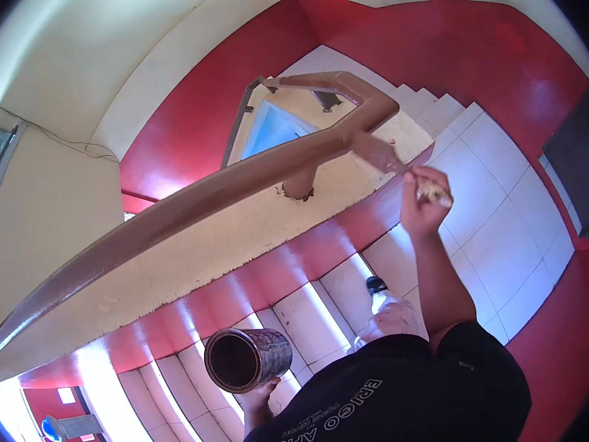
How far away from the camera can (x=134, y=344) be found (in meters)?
0.928

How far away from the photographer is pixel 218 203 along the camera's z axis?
31.0cm

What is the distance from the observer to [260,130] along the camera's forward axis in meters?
1.867

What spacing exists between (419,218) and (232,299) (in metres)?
1.188

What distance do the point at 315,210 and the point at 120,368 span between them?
1512 mm

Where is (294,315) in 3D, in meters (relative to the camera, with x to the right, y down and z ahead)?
(0.003, 0.548, 1.242)

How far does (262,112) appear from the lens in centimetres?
168.3

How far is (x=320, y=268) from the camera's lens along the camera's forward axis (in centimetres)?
128.4

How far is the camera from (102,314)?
30.5 cm

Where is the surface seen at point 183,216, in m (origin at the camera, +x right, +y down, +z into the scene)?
(-0.158, -0.007, 0.295)

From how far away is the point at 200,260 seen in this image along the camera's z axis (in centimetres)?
37.8

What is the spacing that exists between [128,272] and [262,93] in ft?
5.292

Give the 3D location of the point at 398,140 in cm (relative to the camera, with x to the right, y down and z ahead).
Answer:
(24.1, -18.7, 46.1)

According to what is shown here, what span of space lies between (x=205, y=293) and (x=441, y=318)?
1.251 meters

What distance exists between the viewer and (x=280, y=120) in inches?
68.34

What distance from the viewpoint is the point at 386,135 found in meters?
0.475
